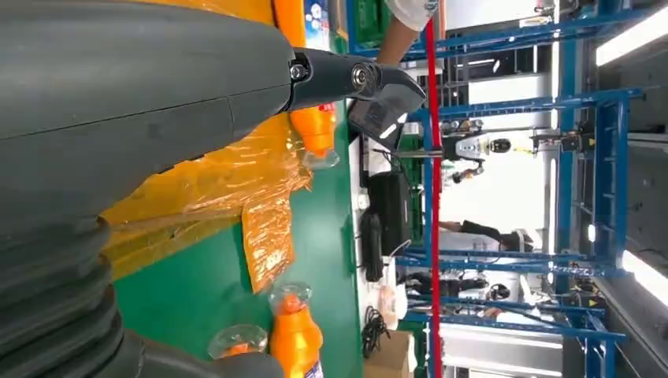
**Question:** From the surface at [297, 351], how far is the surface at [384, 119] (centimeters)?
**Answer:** 61.8 cm

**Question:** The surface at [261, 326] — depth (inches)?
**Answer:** 18.2 in

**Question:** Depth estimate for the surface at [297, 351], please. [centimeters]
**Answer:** 46.8 cm

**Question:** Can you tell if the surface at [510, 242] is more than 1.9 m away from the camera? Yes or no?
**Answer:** yes

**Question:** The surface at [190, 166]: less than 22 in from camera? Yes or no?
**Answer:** yes

